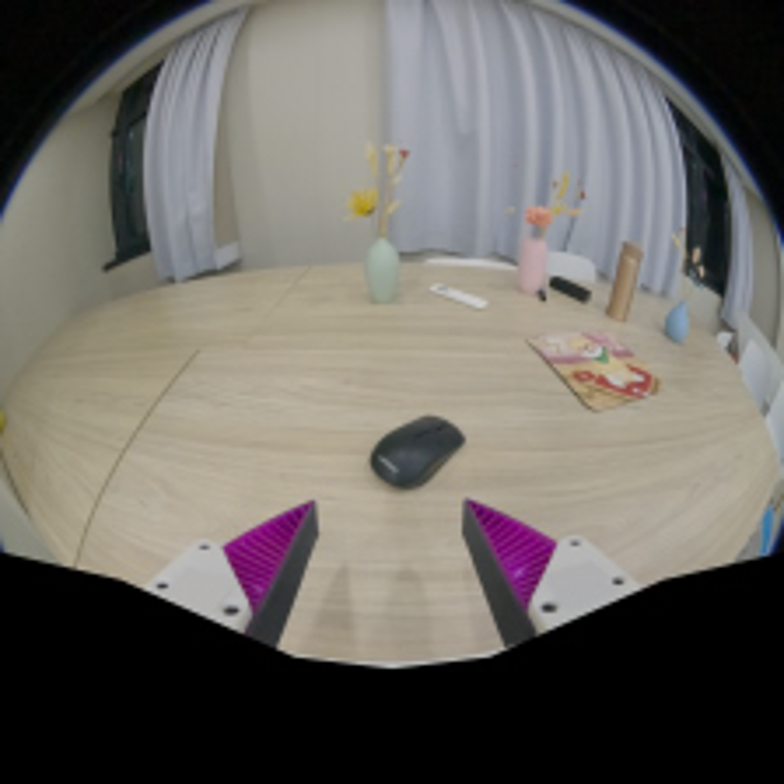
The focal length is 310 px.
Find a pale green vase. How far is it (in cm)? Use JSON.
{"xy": [383, 264], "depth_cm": 55.6}
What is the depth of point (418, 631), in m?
0.179
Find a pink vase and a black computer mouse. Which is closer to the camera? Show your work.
Pink vase: at (533, 260), depth ≈ 63.6 cm
Black computer mouse: at (411, 453), depth ≈ 28.6 cm
Depths: 28.6 < 63.6
Answer: black computer mouse
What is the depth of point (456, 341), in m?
0.506
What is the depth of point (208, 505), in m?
0.258
